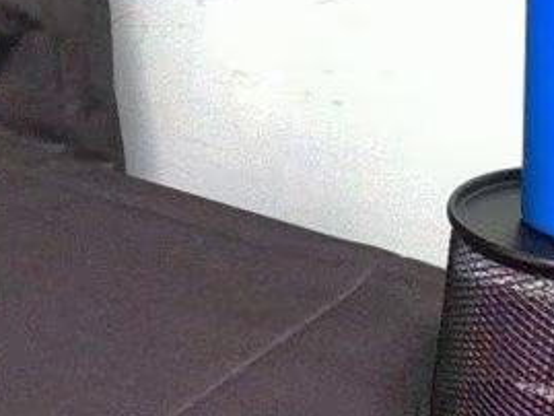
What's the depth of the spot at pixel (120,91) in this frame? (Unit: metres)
1.028 metres
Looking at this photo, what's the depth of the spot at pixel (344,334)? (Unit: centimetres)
39.4 centimetres
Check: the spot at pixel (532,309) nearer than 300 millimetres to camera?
yes
